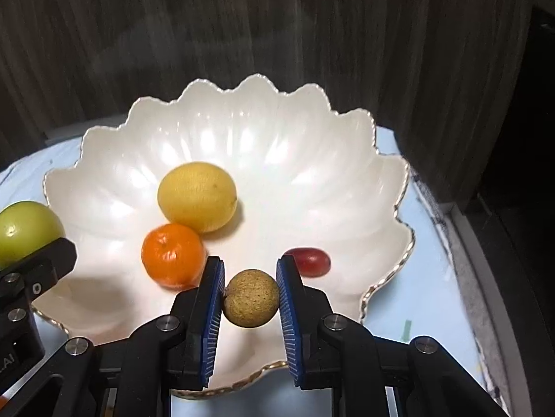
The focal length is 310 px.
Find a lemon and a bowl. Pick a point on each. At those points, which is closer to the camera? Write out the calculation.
Lemon: pixel (196, 195), depth: about 21.0 cm
Bowl: pixel (309, 171), depth: about 26.6 cm
Depths: 21.0 < 26.6
Answer: lemon
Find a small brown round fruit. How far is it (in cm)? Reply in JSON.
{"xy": [251, 301], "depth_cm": 9.5}
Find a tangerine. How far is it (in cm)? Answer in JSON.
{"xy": [172, 251], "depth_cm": 19.4}
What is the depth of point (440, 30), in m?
0.39
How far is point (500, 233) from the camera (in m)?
0.51
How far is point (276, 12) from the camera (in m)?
0.40
